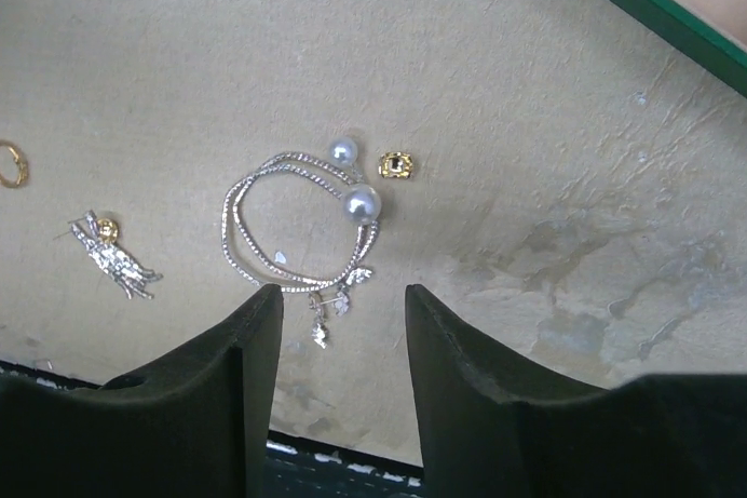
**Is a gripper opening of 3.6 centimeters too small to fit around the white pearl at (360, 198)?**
no

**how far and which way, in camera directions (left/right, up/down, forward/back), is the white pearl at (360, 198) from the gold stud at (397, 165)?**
1.4 centimeters to the left, 1.1 centimeters down and 0.7 centimeters forward

